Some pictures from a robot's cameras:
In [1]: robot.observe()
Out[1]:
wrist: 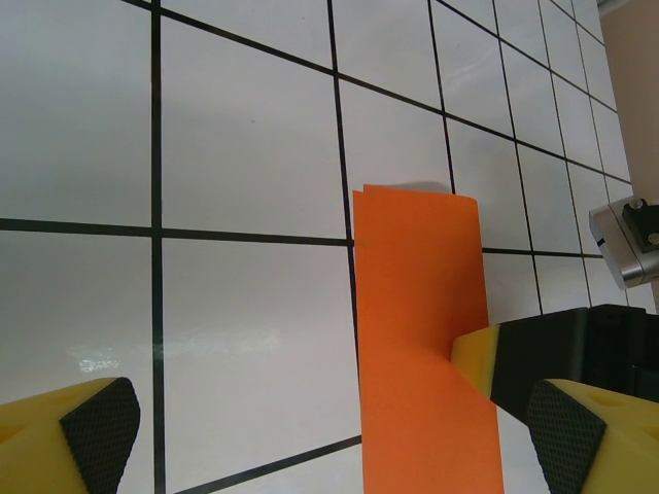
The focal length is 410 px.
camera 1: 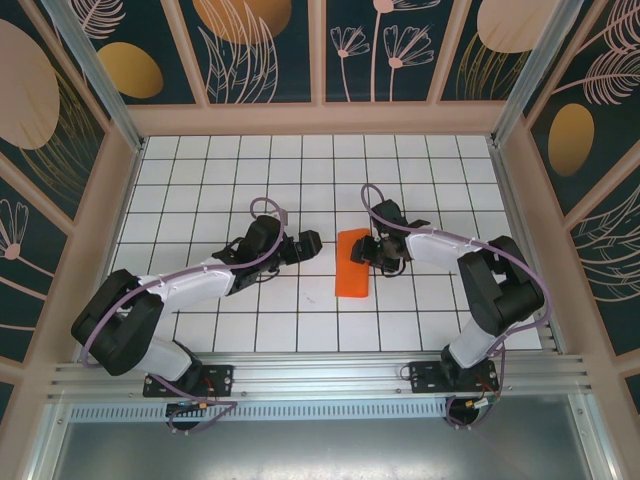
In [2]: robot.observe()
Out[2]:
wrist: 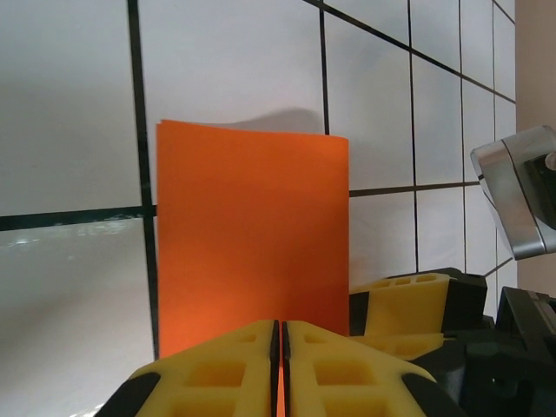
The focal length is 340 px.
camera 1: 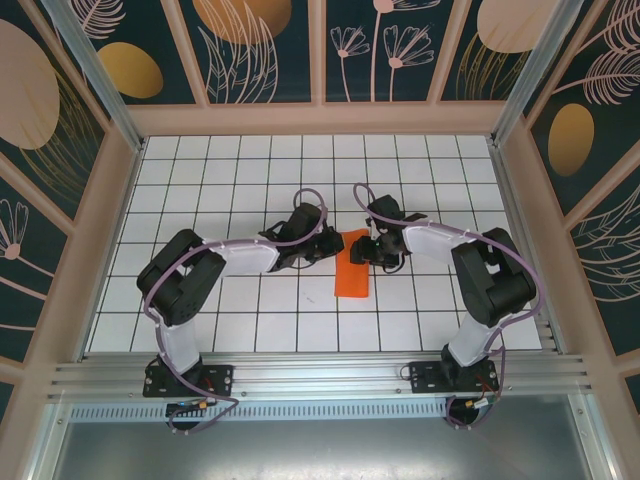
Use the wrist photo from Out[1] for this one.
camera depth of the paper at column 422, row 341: 24.2 centimeters
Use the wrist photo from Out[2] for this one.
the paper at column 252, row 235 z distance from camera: 14.1 centimeters
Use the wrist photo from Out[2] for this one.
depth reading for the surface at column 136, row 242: 11.6 centimeters
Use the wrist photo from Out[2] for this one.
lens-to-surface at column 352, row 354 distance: 7.1 centimeters
